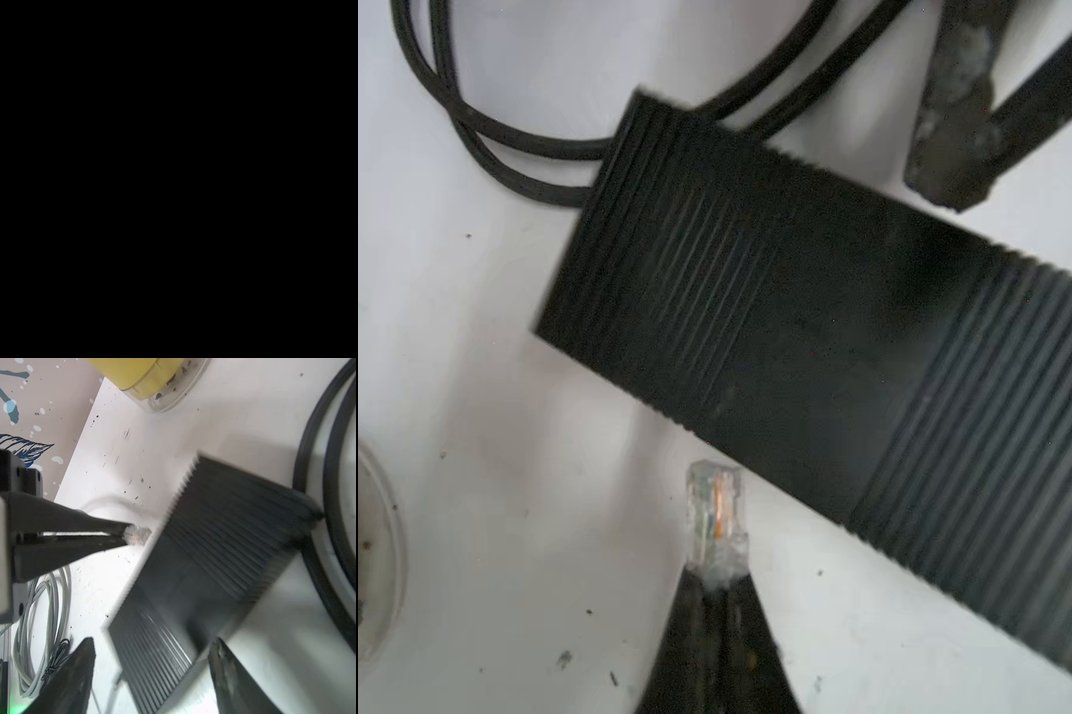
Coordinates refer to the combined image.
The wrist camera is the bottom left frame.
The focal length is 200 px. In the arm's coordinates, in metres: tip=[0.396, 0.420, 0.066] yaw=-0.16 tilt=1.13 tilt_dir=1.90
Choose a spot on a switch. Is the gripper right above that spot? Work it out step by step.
Switch: at (216, 567)
Going straight down, the gripper lands at: (180, 646)
Offset right in the picture ≈ 0.028 m
Offset up in the picture ≈ 0.034 m
Picture right, in the arm's axes = (cos(yaw), sin(yaw)) = (cos(-0.16), sin(-0.16)) = (0.987, -0.159)
Picture up, in the arm's axes = (-sin(yaw), cos(yaw)) = (0.159, 0.987)
Move = offset right · picture right + offset up · picture up = 0.028 · (0.987, -0.159) + 0.034 · (0.159, 0.987) = (0.033, 0.029) m
Goal = tip + move = (0.396, 0.420) + (0.033, 0.029) = (0.429, 0.449) m
Distance to move = √(0.033² + 0.029²) = 0.044 m
Lined up (within 0.02 m)? 0.044 ≥ 0.02, so no
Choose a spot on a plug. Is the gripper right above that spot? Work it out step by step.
Plug: at (139, 535)
Going straight down, the gripper lands at: (180, 646)
Offset right in the picture ≈ -0.020 m
Offset up in the picture ≈ 0.065 m
Picture right, in the arm's axes = (cos(yaw), sin(yaw)) = (cos(-0.16), sin(-0.16)) = (0.987, -0.159)
Picture up, in the arm's axes = (-sin(yaw), cos(yaw)) = (0.159, 0.987)
Move = offset right · picture right + offset up · picture up = -0.020 · (0.987, -0.159) + 0.065 · (0.159, 0.987) = (-0.009, 0.067) m
Goal = tip + move = (0.396, 0.420) + (-0.009, 0.067) = (0.387, 0.487) m
Distance to move = √((-0.009)² + 0.067²) = 0.068 m
Lined up (within 0.02 m)? 0.068 ≥ 0.02, so no
